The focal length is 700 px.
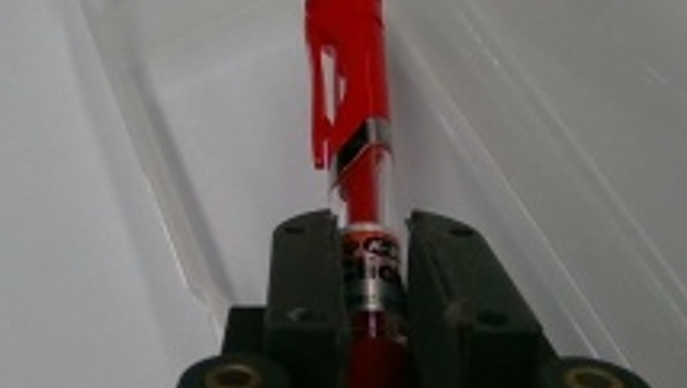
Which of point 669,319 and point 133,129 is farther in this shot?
point 133,129

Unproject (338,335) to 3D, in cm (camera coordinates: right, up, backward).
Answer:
(-0.1, -1.5, -7.2)

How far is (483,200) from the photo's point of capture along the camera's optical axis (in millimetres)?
151

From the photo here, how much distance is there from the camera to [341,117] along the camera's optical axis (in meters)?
0.110

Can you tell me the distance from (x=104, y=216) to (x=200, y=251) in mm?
26

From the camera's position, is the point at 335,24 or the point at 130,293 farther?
the point at 130,293

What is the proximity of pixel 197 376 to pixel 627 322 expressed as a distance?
0.319ft

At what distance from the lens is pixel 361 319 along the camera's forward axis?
8.9 cm

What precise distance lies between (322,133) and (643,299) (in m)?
0.073

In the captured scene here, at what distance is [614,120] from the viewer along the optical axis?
157mm

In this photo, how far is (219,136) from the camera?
165 mm

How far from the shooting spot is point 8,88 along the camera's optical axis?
178 mm

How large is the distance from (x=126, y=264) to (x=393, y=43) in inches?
3.23

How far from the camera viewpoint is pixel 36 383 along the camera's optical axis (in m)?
0.142

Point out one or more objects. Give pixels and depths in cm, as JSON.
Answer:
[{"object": "red pen", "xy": [351, 88], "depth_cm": 11.2}]

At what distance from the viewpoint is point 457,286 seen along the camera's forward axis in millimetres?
80

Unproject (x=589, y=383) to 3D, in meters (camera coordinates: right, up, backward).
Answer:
(0.024, -0.019, -0.070)

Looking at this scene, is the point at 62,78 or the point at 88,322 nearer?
the point at 88,322
